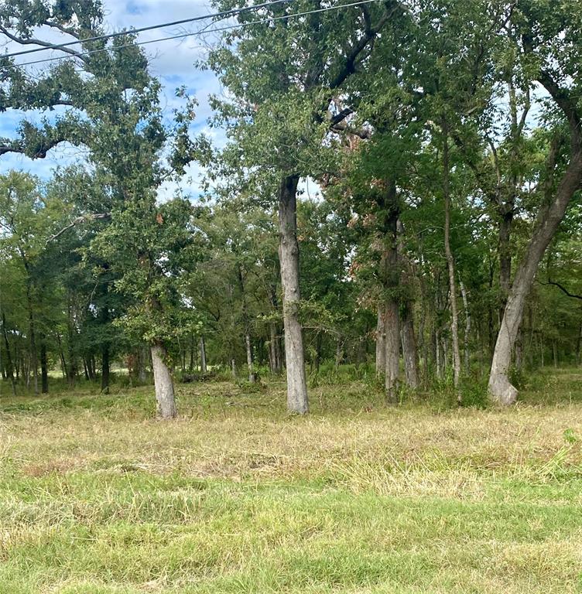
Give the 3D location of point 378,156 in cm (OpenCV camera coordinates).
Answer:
(237, -379, 1355)

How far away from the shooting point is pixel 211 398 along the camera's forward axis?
18859 millimetres

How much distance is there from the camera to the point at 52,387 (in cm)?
3184

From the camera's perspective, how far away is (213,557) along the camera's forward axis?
3.93 m

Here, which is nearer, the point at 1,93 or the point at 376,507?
the point at 376,507

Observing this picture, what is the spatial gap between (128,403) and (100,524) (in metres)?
14.4

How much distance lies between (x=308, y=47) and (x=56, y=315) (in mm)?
21532

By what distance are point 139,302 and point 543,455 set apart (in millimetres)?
10967

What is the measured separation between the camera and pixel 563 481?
19.0 ft

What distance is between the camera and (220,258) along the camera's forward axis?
2923cm

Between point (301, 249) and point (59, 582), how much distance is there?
2372 centimetres

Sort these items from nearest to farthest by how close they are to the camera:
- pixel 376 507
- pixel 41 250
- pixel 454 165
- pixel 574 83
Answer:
pixel 376 507 < pixel 574 83 < pixel 454 165 < pixel 41 250

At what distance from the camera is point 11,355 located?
34.6 metres

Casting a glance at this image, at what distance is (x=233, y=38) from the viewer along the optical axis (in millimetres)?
13242

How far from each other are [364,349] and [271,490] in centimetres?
3255

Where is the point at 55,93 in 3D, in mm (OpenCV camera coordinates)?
(-6473, -5580, 13805)

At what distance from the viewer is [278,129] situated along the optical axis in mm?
11375

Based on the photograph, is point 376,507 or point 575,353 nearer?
point 376,507

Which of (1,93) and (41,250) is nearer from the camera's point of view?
(1,93)

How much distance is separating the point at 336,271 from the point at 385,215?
11897mm

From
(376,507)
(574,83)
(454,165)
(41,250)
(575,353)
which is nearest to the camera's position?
(376,507)

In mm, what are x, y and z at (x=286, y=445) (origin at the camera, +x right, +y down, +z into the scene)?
(-67, 2333, 7910)

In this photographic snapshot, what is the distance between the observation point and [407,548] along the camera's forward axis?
3982 mm
